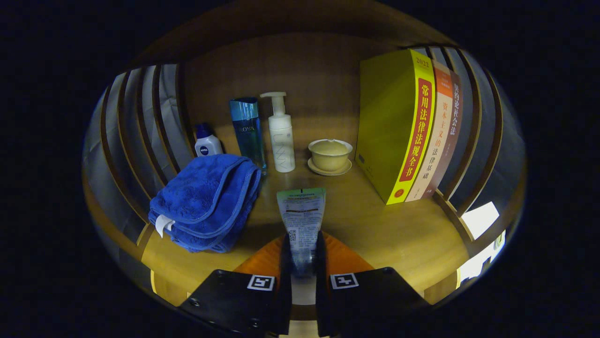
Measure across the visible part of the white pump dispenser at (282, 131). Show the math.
Actual span ≈ 4.5 cm
Edges: (269, 134), (292, 129)
Span in the image = √((292 - 269)² + (134 - 129)²) = 24 px
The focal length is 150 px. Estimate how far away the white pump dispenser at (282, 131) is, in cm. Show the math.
Distance from the camera = focal length · actual span / span in the image = 150 · 4.5 / 24 = 28.1 cm
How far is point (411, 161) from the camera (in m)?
0.175
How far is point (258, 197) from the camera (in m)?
0.264
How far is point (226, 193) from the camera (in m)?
0.180
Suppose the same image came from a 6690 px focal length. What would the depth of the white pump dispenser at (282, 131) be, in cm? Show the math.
Distance from the camera = focal length · actual span / span in the image = 6690 · 4.5 / 24 = 1254.4 cm
